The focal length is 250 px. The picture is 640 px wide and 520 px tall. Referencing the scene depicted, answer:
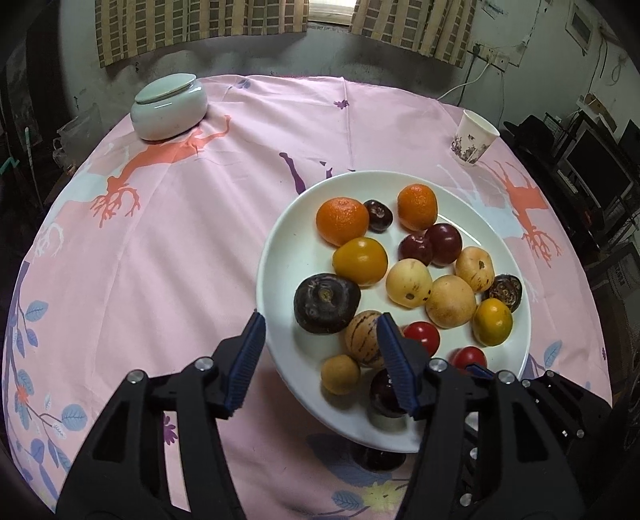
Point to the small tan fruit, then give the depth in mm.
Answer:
[340, 374], 137 mm

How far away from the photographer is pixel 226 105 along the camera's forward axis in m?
0.363

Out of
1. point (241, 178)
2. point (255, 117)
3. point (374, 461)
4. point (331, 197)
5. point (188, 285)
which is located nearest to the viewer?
point (374, 461)

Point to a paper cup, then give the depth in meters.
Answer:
(474, 138), 0.301 meters

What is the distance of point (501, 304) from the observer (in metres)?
0.166

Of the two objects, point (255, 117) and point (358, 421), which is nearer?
point (358, 421)

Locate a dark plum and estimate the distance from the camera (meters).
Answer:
[378,458], 0.115 meters

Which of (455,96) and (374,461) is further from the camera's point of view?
(455,96)

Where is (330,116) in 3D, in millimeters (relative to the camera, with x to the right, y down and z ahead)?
(17, -229, 365)

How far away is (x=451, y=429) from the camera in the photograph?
47mm

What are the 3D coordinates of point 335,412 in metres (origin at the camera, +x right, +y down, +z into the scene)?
(0.009, 0.098, 0.129)

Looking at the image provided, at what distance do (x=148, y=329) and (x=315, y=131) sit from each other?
0.333 meters

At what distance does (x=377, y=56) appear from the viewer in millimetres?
739

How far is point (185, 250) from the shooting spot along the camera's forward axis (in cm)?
20.6

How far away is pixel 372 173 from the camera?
0.791 feet

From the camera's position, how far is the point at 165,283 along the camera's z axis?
0.608 ft

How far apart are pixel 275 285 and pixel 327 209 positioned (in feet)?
0.248

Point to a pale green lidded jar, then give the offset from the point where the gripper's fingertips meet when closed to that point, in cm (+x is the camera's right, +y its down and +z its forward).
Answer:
(170,106), offset (-22.1, -25.3, 13.6)

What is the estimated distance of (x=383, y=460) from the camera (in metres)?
0.114

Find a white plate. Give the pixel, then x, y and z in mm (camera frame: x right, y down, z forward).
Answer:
[280,256], at (-30, 2, 187)

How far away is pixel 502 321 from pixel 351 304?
0.133 m

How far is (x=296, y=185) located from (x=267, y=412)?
223mm
